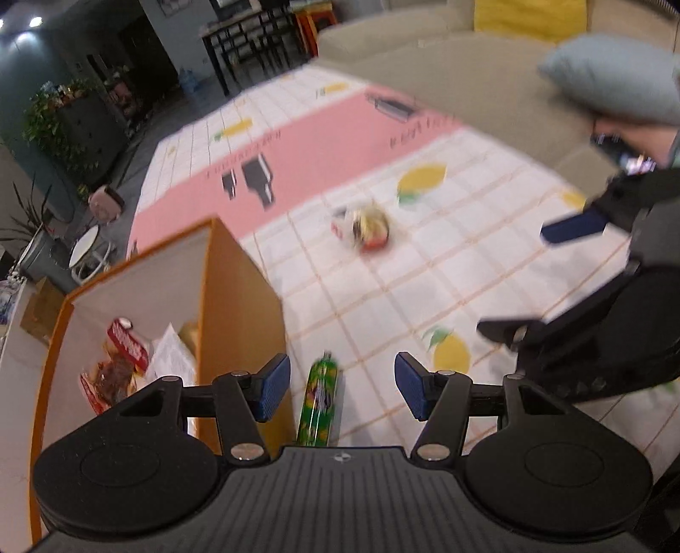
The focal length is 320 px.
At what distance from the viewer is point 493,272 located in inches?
10.02

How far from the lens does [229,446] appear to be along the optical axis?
61 mm

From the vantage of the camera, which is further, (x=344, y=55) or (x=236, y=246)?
(x=344, y=55)

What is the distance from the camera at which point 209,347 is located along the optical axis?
154mm

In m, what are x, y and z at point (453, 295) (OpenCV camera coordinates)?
(0.093, 0.007, 0.254)

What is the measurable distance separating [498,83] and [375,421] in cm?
61.4

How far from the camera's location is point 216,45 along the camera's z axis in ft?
8.399

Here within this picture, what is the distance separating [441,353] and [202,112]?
10.511ft

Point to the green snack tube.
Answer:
(318,400)

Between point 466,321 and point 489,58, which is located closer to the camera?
point 466,321

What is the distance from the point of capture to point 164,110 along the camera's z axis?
3.520 metres

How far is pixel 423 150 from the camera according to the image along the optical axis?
0.382m

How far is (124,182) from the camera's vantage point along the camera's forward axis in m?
2.089

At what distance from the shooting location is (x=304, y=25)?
2.016 metres

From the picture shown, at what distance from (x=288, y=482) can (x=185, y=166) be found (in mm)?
718

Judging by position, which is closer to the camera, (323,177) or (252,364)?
(252,364)

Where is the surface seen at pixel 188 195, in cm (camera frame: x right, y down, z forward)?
(-28.0, -16.7, 51.2)

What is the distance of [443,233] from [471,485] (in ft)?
0.897
